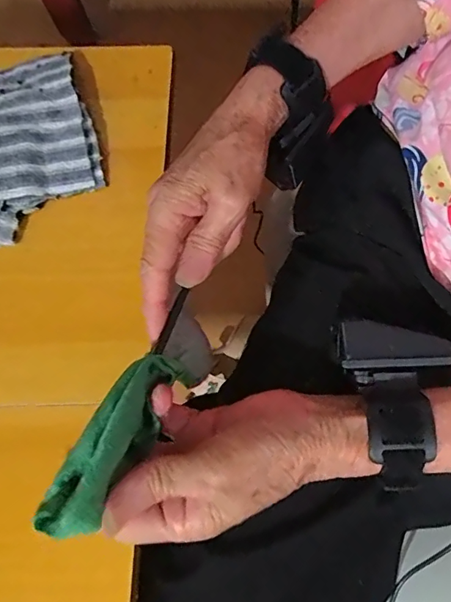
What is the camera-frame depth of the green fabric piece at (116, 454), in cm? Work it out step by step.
Edges: (168, 357), (52, 537)
Real span across the line of sight ≈ 10.5 cm
Apparent span = √((168 - 52)² + (537 - 357)²) = 214 px
Focal length ≈ 480 px
Depth = focal length × real span / apparent span = 480 × 10.5 / 214 = 23.6 cm
